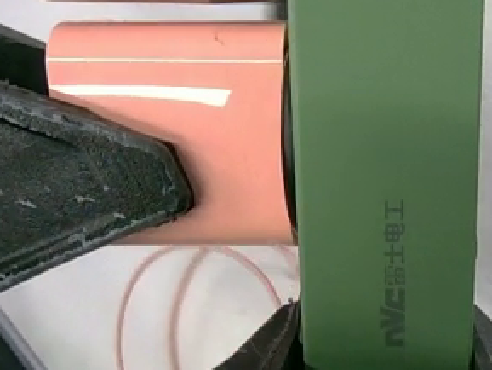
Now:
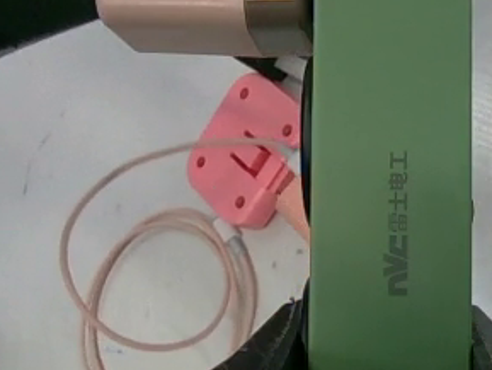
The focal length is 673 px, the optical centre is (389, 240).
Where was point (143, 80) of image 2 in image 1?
hidden
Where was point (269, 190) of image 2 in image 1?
hidden
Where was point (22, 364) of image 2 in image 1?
out of view
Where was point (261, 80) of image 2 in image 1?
hidden
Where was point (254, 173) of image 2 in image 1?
hidden
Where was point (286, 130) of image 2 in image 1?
hidden
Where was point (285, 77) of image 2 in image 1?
hidden
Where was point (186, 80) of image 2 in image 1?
hidden
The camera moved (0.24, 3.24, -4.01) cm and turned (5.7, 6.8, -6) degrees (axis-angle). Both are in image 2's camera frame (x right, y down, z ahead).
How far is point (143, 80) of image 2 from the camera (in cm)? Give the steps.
Same point in image 1: hidden, so can't triangulate
Estimated depth ≈ 38.4 cm
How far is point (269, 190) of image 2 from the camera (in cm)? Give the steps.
Same point in image 1: hidden, so can't triangulate
Estimated depth ≈ 30.2 cm
